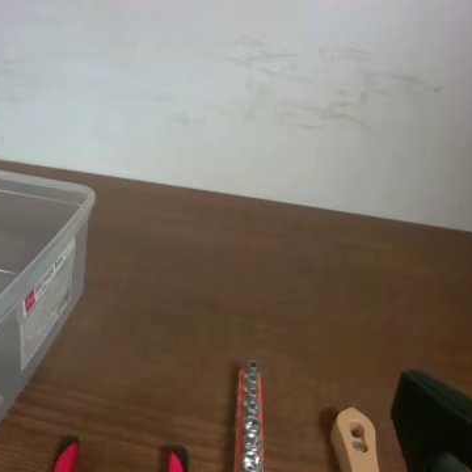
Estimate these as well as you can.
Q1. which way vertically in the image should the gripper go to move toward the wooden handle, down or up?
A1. down

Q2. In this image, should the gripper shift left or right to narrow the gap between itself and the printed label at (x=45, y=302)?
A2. left

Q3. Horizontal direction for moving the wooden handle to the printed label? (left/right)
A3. left

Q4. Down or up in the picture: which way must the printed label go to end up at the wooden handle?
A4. down

